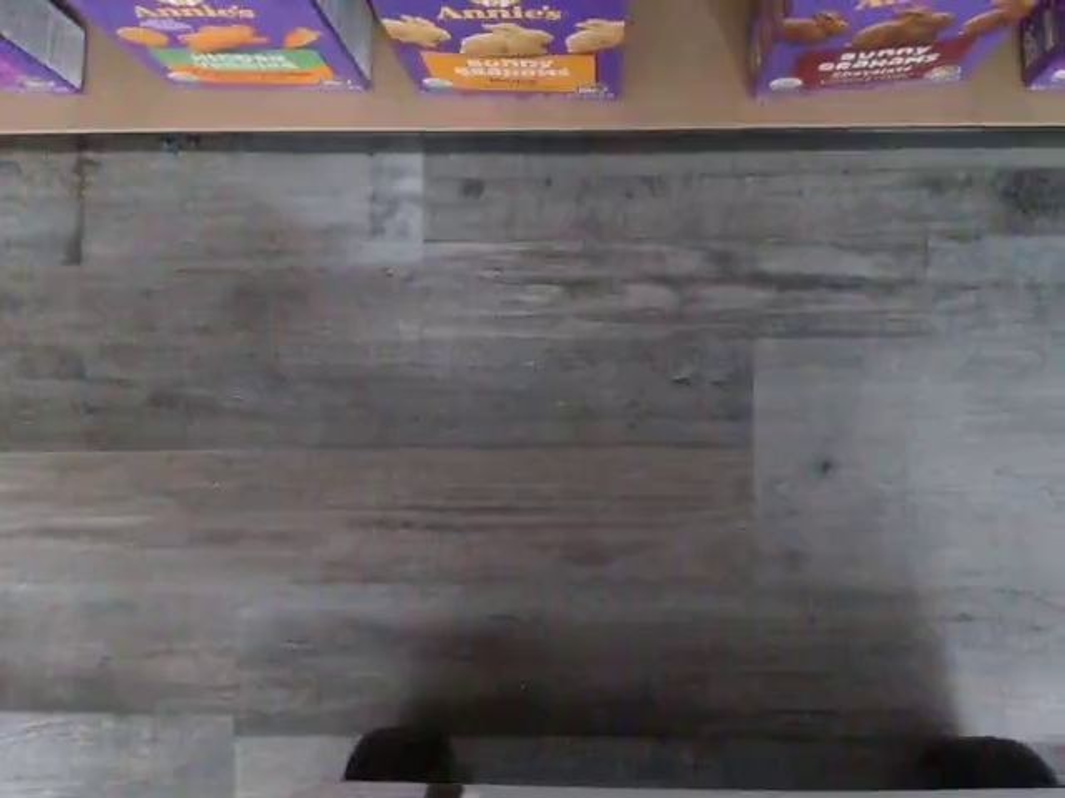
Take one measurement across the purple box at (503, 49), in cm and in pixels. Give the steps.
True span ≈ 13.4 cm
Endpoints: (398, 49), (621, 49)
Span in pixels = 621 - 398 = 223 px
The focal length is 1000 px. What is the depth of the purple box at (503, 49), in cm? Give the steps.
Depth = focal length · true span / span in pixels = 1000 · 13.4 / 223 = 60.1 cm
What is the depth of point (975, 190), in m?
0.74
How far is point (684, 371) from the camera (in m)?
0.75
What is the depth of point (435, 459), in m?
0.76
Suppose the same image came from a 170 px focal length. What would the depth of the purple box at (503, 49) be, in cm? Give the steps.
Depth = focal length · true span / span in pixels = 170 · 13.4 / 223 = 10.2 cm
